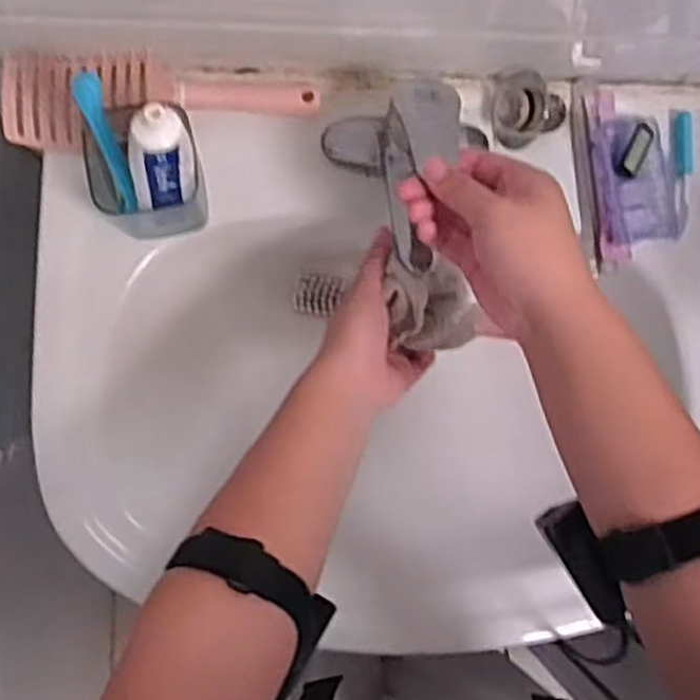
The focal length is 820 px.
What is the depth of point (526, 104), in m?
0.61
